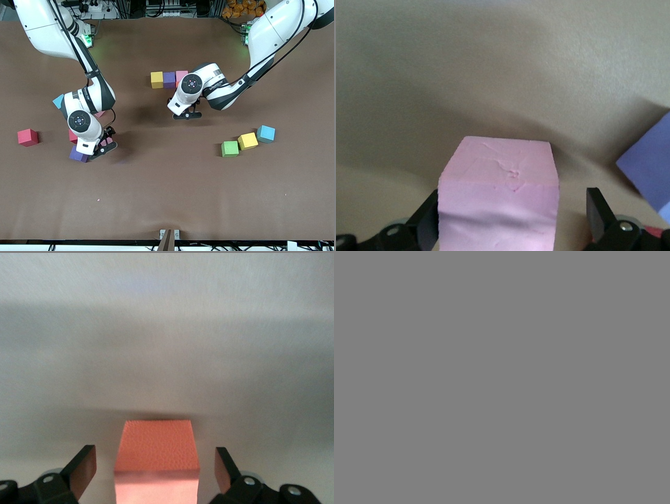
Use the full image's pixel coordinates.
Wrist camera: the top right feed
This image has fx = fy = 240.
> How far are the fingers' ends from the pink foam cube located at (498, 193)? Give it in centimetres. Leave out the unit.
4.6
